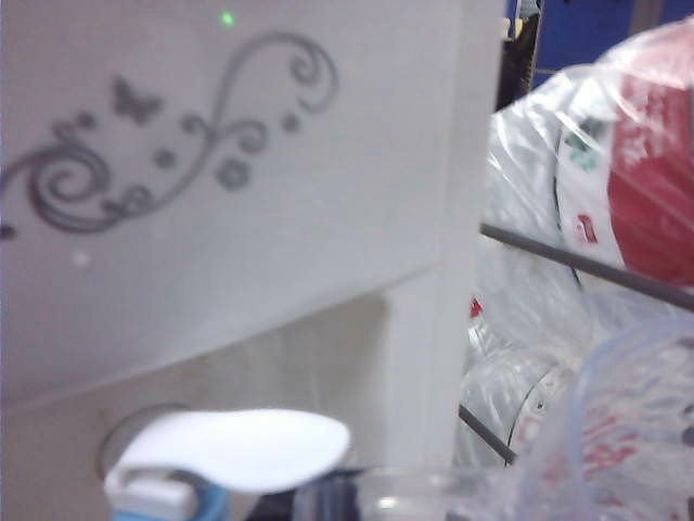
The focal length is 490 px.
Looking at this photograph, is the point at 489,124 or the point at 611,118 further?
the point at 611,118

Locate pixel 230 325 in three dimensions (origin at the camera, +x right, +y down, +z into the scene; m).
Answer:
(-0.027, 0.013, 0.105)

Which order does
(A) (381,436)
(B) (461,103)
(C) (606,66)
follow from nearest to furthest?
(B) (461,103) < (A) (381,436) < (C) (606,66)

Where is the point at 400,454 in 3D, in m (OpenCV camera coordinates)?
(0.014, 0.062, 0.160)

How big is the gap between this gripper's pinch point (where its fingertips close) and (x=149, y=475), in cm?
3.5

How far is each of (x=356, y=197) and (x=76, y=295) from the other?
0.06 m

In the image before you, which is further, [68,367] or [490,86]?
[490,86]

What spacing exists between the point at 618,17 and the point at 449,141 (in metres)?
1.49

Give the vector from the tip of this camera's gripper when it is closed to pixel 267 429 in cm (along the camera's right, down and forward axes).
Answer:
(-0.8, -0.5, 0.3)

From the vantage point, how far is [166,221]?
9.1cm

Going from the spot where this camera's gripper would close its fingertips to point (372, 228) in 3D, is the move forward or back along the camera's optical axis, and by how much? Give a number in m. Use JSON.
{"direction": "forward", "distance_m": 0.022}

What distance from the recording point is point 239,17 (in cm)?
8.7

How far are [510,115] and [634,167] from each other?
150mm

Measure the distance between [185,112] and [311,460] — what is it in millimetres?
66

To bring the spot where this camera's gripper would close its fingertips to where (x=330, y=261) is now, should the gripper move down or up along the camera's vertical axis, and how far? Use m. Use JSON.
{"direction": "up", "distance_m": 0.038}

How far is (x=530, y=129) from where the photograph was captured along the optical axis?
0.40m

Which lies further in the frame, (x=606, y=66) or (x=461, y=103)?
(x=606, y=66)

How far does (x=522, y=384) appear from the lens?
1.778ft

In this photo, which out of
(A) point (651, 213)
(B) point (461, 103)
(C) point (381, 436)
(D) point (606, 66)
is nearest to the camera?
(B) point (461, 103)

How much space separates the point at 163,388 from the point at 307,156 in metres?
0.06

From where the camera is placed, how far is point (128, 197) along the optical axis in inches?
3.40

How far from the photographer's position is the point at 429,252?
0.13 meters

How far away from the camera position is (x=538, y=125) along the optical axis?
39.3 centimetres

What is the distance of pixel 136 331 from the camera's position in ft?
0.31

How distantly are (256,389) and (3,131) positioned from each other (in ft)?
0.24

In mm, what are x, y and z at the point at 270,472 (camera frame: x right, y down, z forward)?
(-16, 38, 90)

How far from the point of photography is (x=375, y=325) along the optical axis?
13.1 cm
